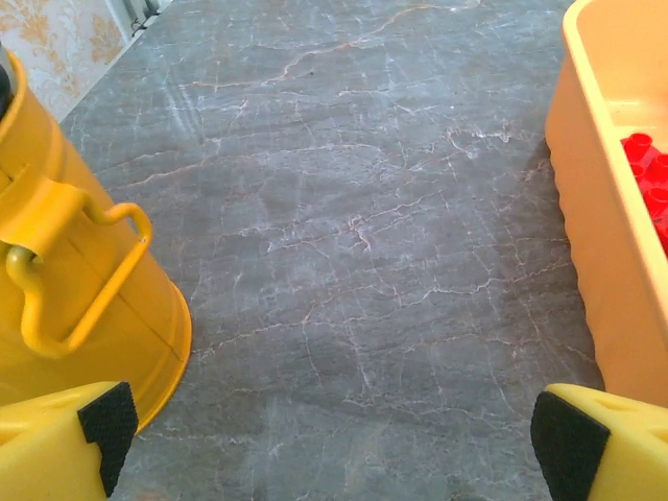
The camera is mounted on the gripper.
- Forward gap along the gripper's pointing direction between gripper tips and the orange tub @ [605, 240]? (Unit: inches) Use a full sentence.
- The axial distance from the jaws to the orange tub @ [605, 240] is 2.6 in.
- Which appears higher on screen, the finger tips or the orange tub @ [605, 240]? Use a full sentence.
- The orange tub @ [605, 240] is higher in the image.
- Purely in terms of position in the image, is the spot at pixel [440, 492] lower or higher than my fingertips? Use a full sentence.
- In the image, the spot at pixel [440, 492] appears lower than the fingertips.
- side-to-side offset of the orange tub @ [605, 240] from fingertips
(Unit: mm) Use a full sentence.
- To be in line with the orange tub @ [605, 240], the fingertips should slide 97 mm to the right.
